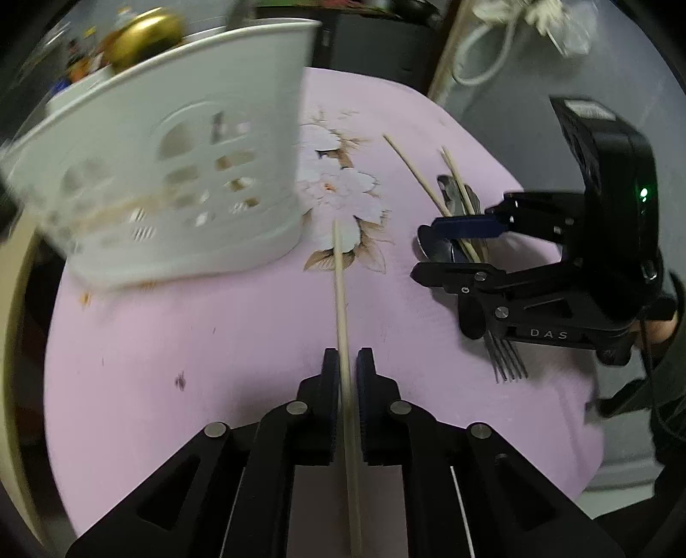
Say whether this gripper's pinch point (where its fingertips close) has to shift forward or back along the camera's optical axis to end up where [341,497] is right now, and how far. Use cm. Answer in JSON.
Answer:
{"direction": "back", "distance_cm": 2.9}

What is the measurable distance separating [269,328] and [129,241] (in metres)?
0.086

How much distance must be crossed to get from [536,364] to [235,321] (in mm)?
213

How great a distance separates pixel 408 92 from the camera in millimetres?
372

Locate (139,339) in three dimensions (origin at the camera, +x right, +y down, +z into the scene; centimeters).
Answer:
(-12.2, 2.9, 12.0)

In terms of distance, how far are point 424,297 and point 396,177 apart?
0.124 m

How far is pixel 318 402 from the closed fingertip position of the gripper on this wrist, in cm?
4.4

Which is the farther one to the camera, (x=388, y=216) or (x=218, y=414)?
(x=388, y=216)

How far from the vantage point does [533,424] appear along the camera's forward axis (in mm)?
135

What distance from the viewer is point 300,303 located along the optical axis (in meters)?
0.150

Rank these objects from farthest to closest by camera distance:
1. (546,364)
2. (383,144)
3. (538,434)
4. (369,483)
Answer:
(383,144) > (546,364) > (538,434) > (369,483)

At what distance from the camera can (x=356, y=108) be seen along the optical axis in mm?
286

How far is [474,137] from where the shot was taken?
31.26 inches

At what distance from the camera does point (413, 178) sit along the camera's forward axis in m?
0.230

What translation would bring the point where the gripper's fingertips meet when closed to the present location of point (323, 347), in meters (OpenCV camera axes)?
(-0.011, -0.003, 0.009)

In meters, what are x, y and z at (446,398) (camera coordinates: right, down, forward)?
(0.060, 0.064, 0.138)

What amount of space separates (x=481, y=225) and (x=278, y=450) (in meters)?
0.186

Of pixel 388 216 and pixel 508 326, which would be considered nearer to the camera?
pixel 508 326

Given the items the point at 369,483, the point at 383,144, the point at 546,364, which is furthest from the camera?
the point at 383,144

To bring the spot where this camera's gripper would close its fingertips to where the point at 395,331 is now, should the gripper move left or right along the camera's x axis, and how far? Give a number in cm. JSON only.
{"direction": "right", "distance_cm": 3.1}

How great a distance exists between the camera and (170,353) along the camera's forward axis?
4.72 inches

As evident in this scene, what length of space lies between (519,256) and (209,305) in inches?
10.05

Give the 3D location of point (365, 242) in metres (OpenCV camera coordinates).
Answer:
(0.015, -0.033, 0.181)

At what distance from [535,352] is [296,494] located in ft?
0.628

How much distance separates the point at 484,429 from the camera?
63mm

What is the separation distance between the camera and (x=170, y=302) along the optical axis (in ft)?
0.430

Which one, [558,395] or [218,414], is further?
[558,395]
